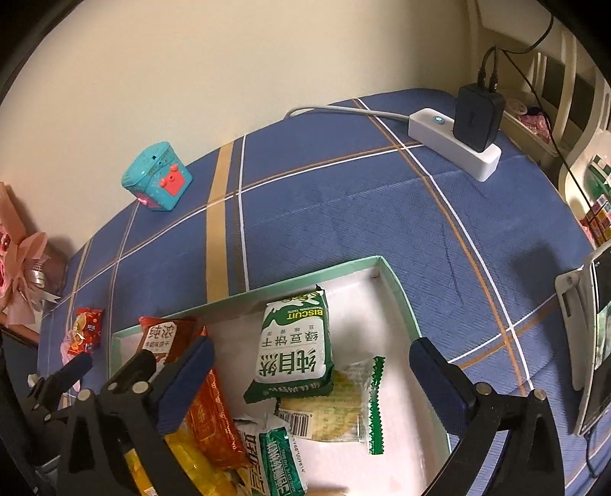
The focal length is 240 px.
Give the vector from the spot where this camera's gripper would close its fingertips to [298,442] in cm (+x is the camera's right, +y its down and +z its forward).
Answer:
(-0.9, 8.8, 0.5)

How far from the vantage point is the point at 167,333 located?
0.164 m

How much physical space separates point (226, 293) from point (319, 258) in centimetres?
9.0

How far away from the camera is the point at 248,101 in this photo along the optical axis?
0.960 ft

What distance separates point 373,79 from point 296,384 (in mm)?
433

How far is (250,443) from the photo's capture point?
0.105 metres

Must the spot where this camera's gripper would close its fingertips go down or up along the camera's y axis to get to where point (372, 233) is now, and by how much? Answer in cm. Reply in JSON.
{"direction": "up", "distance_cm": 6.7}

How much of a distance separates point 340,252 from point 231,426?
0.155 m

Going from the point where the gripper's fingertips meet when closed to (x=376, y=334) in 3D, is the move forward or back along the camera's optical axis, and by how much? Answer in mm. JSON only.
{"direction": "forward", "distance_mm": 29}

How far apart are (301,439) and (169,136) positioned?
1.464ft

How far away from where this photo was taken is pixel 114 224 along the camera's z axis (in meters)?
0.356

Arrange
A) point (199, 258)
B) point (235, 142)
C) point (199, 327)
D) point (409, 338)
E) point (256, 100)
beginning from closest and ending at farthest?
1. point (409, 338)
2. point (199, 327)
3. point (199, 258)
4. point (256, 100)
5. point (235, 142)

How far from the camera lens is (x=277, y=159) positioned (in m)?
0.273

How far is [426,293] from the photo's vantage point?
0.530 ft

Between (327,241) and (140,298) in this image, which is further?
(140,298)

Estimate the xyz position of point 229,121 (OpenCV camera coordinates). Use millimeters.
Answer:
(-131, -240, 314)

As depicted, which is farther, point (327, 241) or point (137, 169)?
point (137, 169)

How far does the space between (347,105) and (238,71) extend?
18.1 cm

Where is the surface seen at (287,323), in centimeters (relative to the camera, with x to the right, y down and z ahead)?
(-1.3, 3.3, 13.9)

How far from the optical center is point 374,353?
0.152 meters

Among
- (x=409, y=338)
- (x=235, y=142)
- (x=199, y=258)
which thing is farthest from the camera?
(x=235, y=142)

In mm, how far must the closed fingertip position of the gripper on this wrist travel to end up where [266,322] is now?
32

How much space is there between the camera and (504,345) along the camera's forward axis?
125 millimetres

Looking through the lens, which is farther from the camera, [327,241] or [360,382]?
[327,241]

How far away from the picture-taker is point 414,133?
0.233 metres

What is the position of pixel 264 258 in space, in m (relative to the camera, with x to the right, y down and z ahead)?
(-0.041, -0.009, 0.210)

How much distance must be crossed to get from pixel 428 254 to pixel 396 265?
29 mm
